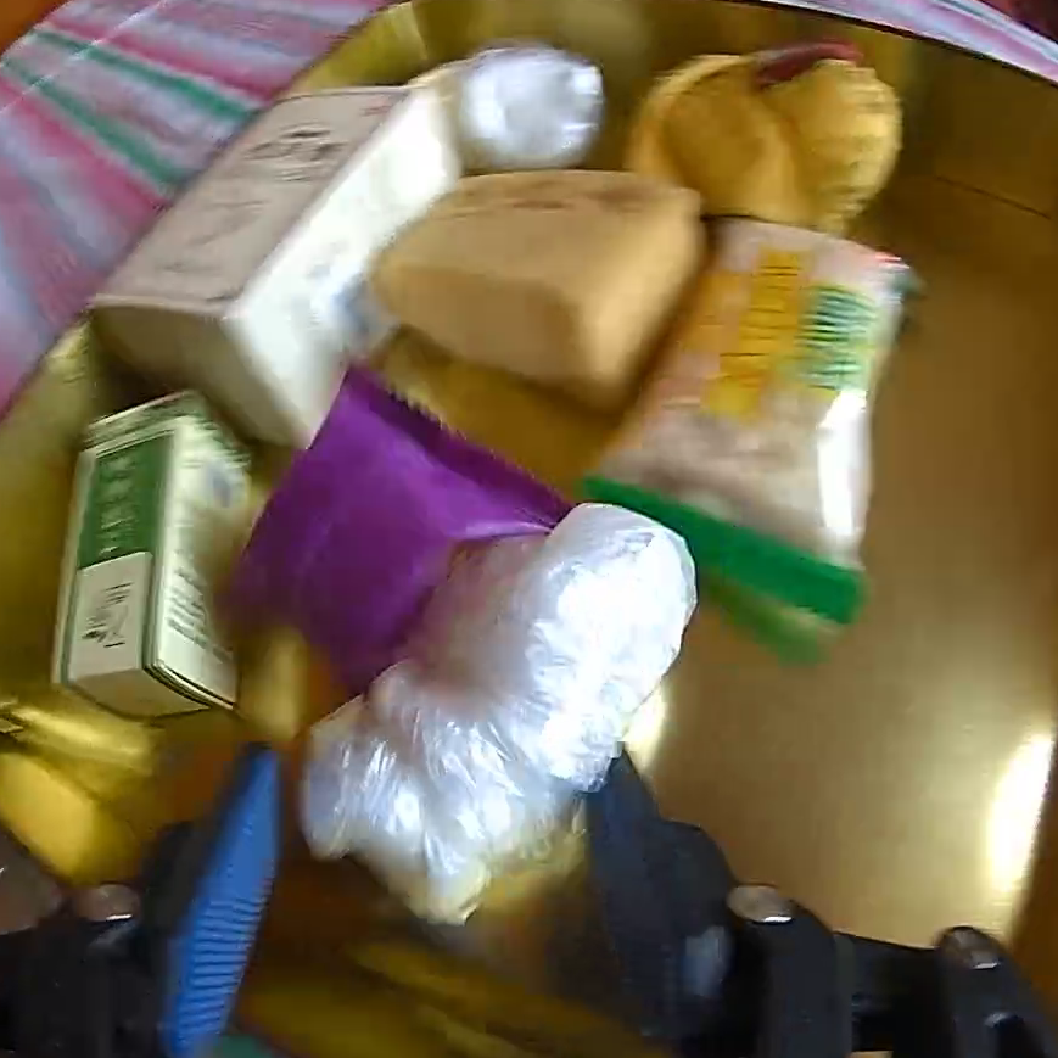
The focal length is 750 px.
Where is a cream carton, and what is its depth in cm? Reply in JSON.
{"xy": [240, 300], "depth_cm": 15.1}
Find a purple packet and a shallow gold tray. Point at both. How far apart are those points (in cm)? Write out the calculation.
Purple packet: at (362, 525), depth: about 13.5 cm
Shallow gold tray: at (1045, 739), depth: about 11.8 cm
Difference across the image: about 15.3 cm
Depth difference = 13.5 - 11.8 = 1.7 cm
Distance = sqrt(difference across the image^2 + depth difference^2) = sqrt(15.3^2 + 1.7^2) = 15.4 cm
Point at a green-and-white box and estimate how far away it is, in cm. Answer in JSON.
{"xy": [158, 514], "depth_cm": 15.5}
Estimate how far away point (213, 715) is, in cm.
17.0
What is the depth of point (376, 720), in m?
0.113
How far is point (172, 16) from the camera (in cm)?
41.2
